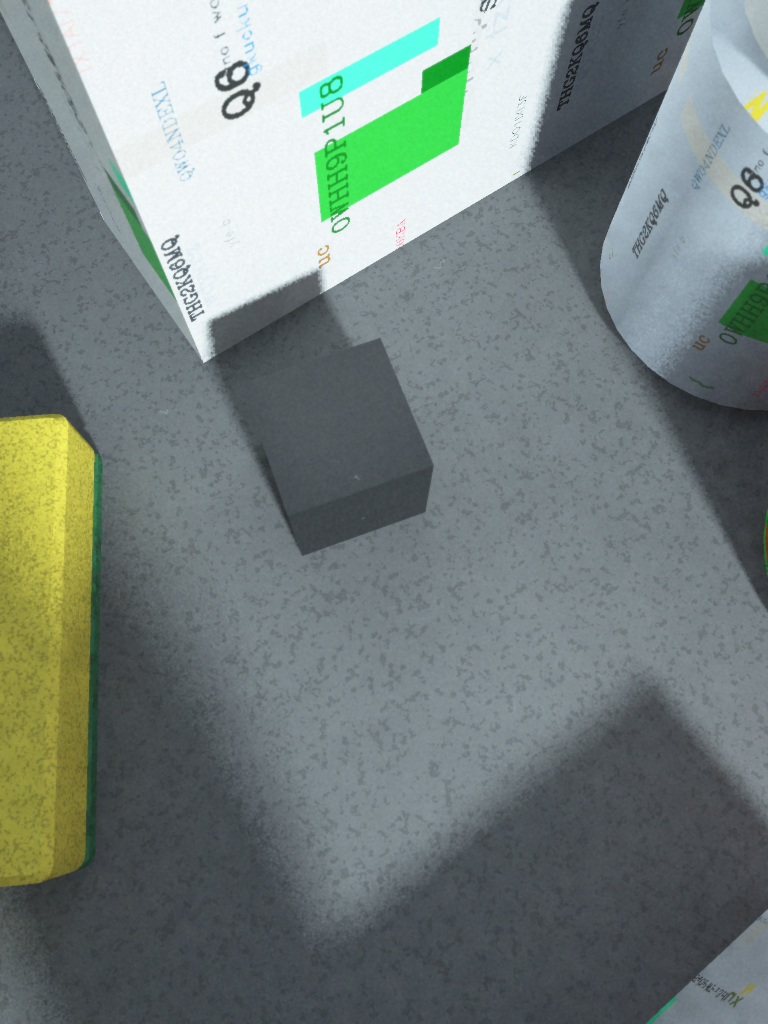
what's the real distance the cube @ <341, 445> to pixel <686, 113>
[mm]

104mm.

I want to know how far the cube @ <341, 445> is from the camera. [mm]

190mm.

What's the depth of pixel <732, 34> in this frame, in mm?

156mm.

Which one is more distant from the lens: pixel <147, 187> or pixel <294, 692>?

Pixel <294, 692>.

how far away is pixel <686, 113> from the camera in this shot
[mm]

173mm.

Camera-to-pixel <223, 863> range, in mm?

195mm.

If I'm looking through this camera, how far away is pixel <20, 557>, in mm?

188mm.

